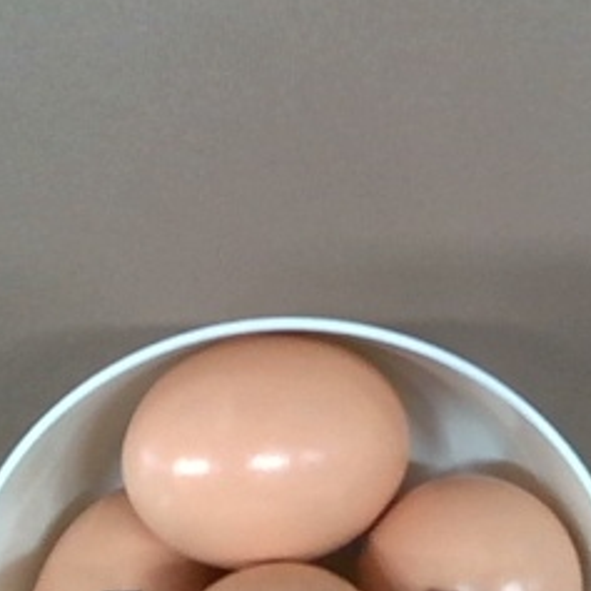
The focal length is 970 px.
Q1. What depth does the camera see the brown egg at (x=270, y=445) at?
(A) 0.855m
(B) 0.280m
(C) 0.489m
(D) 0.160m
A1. D

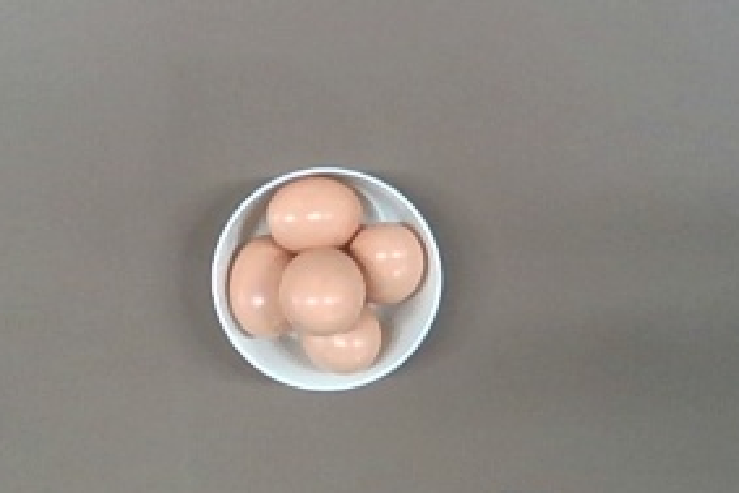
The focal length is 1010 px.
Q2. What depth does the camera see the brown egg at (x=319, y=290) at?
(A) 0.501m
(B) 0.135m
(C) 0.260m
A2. A

